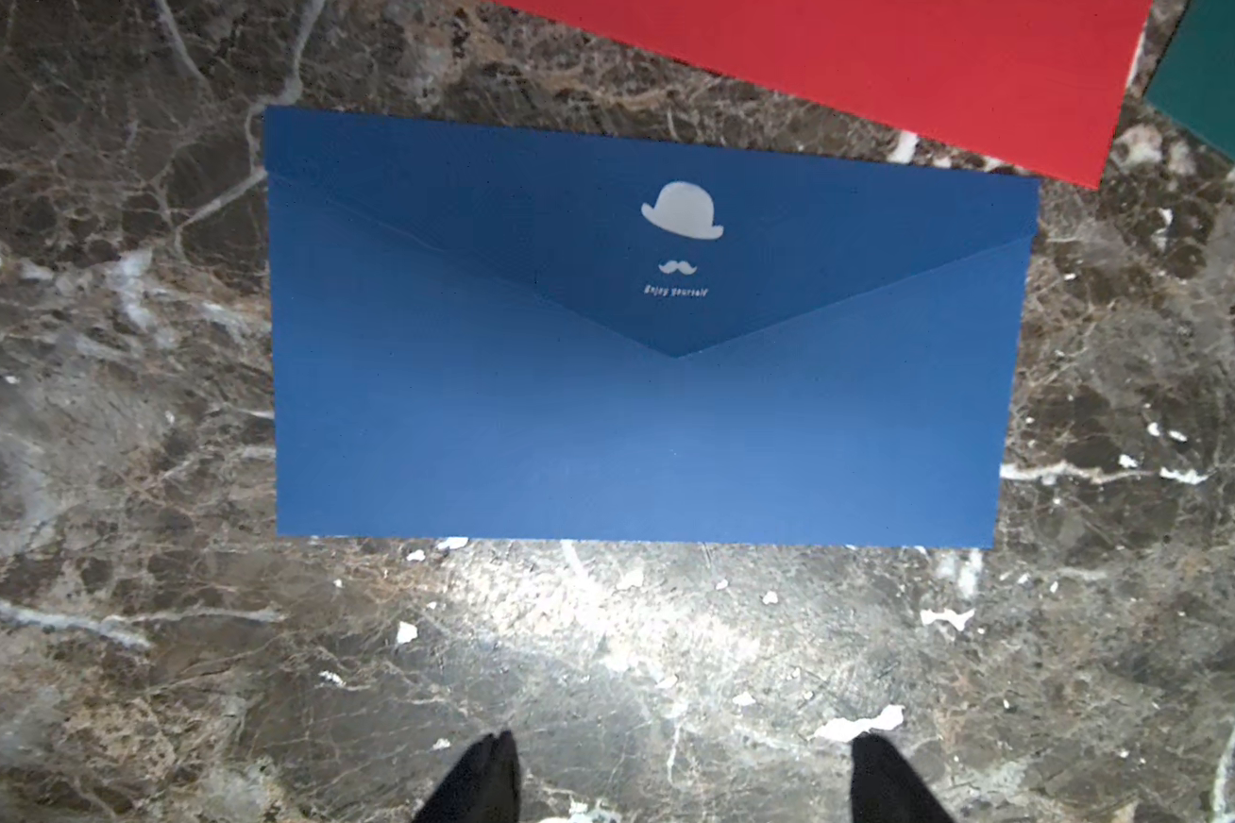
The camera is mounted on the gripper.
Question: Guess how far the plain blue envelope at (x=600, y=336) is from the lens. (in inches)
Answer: 7.3 in

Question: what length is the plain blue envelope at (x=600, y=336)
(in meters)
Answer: 0.219 m

